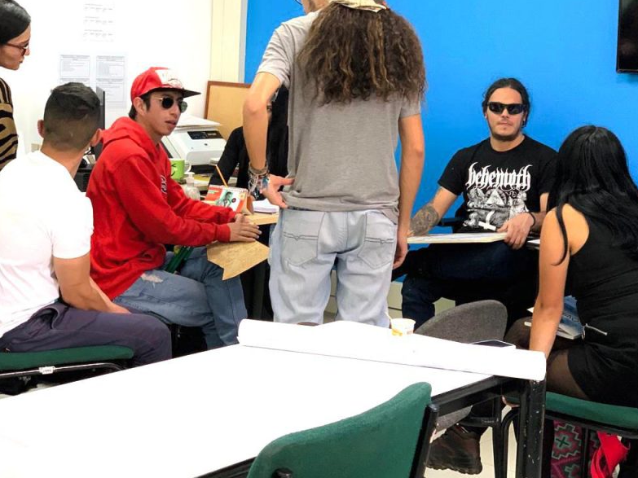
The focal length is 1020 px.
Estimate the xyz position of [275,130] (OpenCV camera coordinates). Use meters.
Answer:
(-0.19, -0.46, 4.27)

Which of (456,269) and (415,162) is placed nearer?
(415,162)

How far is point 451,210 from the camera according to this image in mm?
5206

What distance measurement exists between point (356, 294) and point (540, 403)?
898mm

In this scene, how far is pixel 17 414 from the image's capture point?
1796mm

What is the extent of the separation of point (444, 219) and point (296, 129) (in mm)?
2017

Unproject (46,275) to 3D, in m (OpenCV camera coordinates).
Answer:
(-0.80, 0.11, 2.97)

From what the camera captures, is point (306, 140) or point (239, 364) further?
point (306, 140)

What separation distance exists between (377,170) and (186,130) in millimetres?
2731

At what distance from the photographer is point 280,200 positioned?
293 centimetres

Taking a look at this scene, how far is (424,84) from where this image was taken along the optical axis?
2.96 meters

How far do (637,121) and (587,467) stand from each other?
1968 mm

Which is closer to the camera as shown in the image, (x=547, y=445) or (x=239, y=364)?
(x=239, y=364)

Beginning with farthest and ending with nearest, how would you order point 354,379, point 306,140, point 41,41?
point 41,41, point 306,140, point 354,379

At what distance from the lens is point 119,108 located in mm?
5656

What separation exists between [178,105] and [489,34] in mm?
1937

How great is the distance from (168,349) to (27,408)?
146 centimetres

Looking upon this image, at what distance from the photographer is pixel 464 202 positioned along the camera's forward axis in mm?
4596

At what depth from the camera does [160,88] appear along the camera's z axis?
143 inches

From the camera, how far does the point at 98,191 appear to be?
11.5 feet

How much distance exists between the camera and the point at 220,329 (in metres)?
3.81

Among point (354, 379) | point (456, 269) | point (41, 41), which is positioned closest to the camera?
point (354, 379)

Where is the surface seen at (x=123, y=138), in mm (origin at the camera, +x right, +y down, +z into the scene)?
(-674, -348, 3495)
